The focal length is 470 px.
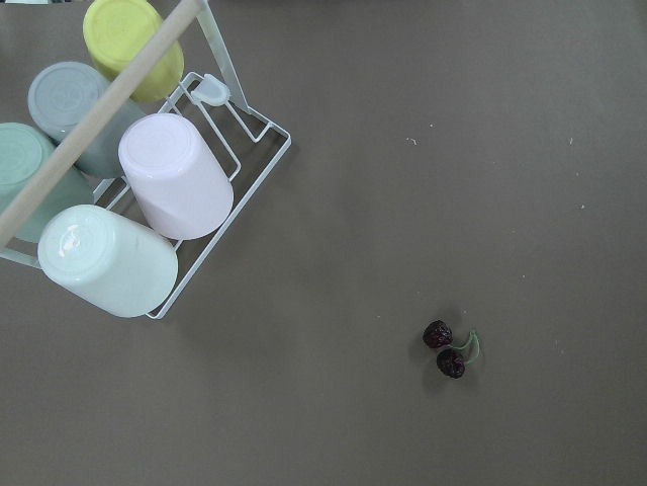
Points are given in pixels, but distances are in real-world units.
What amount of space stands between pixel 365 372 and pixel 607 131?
355mm

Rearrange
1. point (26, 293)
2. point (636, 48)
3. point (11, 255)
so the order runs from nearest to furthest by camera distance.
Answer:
point (11, 255), point (26, 293), point (636, 48)

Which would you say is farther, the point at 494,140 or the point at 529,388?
the point at 494,140

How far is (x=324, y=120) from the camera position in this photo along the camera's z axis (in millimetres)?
495

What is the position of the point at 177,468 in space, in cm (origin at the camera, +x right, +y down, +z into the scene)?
(-13.4, 20.3, 42.9)

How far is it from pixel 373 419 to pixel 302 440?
0.223 ft

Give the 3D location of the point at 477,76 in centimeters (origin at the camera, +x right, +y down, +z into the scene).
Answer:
(16.5, -18.1, 50.4)

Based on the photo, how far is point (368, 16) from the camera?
51.9 cm

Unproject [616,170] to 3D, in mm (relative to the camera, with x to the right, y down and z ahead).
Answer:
(301, -77, 483)

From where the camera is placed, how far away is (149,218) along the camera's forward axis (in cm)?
36.4

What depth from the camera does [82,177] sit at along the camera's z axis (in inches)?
15.10

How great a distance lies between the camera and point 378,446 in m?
0.432

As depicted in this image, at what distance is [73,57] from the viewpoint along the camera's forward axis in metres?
0.507

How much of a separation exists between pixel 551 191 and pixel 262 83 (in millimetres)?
321

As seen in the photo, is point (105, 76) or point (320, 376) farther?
point (320, 376)

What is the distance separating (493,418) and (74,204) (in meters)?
0.409

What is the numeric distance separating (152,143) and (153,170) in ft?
0.066

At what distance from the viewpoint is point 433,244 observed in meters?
0.469

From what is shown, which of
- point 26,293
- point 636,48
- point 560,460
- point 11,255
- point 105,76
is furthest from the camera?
point 636,48

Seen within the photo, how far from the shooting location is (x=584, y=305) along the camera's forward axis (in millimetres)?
456

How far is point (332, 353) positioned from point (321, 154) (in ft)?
0.662

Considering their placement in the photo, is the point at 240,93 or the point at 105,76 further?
the point at 240,93

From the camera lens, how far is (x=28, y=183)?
0.300 m
